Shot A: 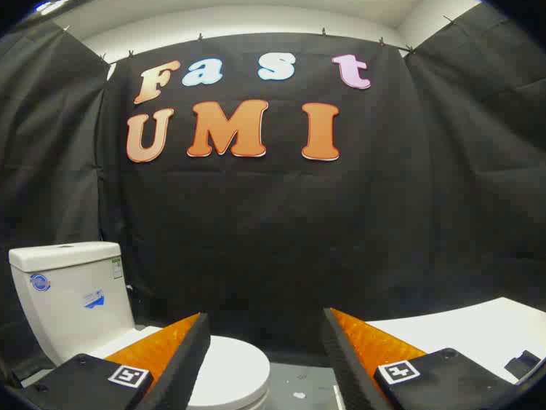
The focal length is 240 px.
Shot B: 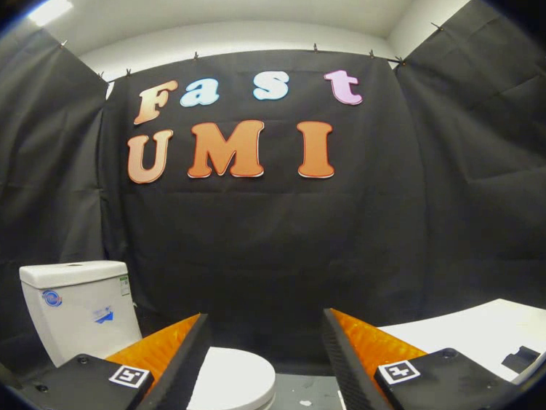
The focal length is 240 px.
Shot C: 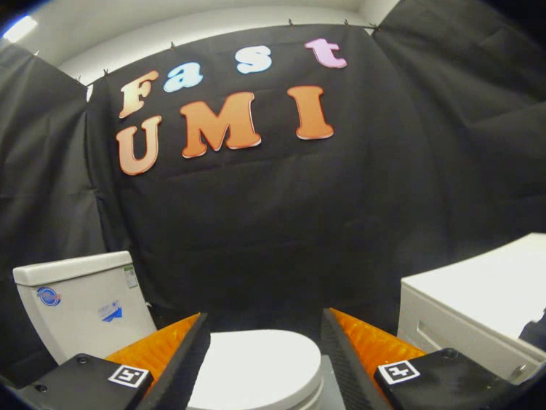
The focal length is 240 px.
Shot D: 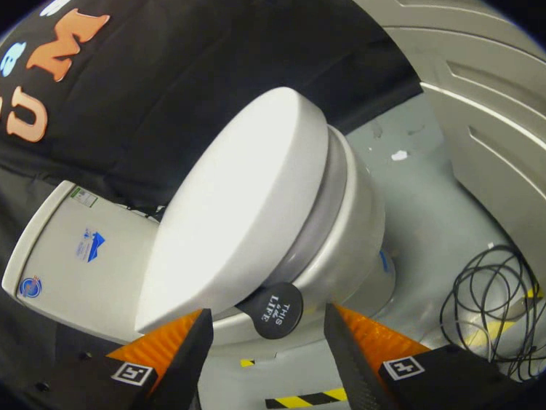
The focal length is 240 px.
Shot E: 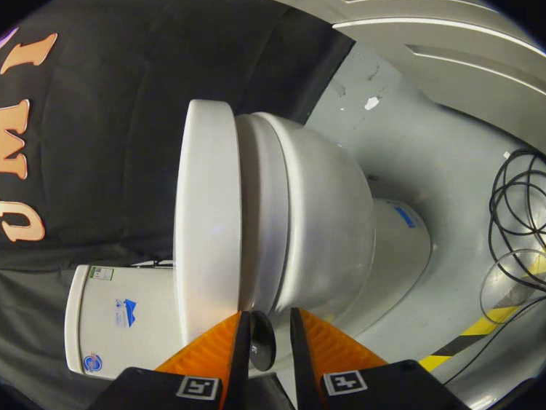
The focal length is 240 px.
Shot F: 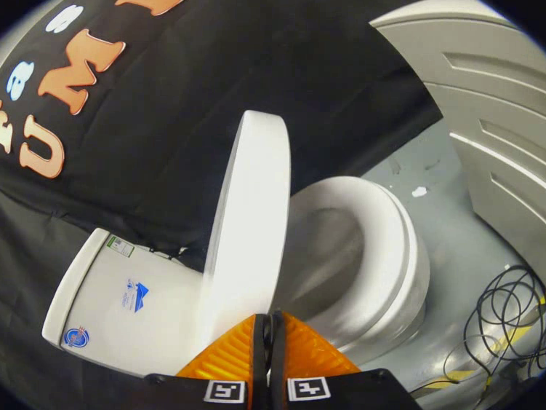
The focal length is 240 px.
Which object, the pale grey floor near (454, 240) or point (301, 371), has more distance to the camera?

pale grey floor near (454, 240)

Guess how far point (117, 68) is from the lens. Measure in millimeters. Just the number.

610

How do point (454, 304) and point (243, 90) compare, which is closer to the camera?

point (454, 304)

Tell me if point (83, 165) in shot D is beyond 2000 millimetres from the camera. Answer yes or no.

No.

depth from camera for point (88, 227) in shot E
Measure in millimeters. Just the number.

1007

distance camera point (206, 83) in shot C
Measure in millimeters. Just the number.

1132

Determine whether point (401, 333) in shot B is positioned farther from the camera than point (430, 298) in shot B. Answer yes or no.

No.

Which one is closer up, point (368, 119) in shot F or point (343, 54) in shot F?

point (343, 54) in shot F

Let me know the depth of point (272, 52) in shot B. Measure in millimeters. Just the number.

1255

